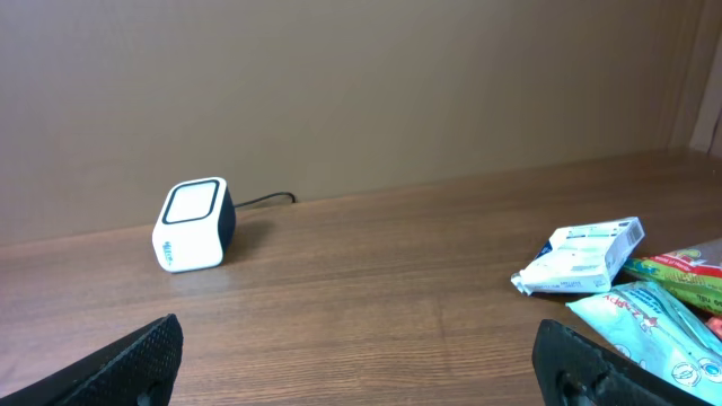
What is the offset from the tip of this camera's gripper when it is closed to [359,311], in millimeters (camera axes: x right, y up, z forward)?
(2, -78, 281)

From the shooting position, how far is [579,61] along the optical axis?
564 millimetres

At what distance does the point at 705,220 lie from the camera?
422mm

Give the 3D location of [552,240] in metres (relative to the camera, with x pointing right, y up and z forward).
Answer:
(0.212, -0.043, 0.398)

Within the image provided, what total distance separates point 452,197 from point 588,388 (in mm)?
512

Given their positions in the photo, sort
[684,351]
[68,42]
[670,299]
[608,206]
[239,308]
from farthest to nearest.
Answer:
[68,42] > [608,206] > [239,308] > [670,299] > [684,351]

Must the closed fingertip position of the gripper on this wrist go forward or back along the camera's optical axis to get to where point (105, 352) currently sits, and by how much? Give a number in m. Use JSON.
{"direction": "back", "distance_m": 0.024}

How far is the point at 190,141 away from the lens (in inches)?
23.73

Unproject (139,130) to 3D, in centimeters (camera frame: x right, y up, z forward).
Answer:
(-35.6, 11.6, 59.3)

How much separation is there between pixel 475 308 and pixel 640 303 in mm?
131

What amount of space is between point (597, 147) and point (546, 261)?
1.240ft

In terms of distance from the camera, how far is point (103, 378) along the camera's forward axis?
6.6 cm

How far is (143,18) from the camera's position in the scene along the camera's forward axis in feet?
1.73

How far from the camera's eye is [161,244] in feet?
1.58

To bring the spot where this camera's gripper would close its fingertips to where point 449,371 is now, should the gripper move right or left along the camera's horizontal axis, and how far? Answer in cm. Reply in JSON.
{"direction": "right", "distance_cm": 7.5}

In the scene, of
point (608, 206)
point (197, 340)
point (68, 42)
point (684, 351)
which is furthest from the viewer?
point (68, 42)

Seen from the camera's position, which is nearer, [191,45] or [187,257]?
[187,257]

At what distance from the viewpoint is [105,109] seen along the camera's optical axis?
1.897 feet

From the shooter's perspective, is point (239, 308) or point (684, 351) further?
point (239, 308)

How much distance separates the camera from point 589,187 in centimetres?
53.6

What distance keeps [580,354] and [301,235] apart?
0.48 metres

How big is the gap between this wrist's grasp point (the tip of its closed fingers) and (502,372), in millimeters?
246

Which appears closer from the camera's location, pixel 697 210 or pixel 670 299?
pixel 670 299

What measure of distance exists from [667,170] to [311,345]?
0.58 m

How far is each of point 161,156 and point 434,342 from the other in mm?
530

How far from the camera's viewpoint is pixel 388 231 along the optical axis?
20.23 inches

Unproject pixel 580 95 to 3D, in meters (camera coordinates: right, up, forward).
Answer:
(0.360, 0.172, 0.587)
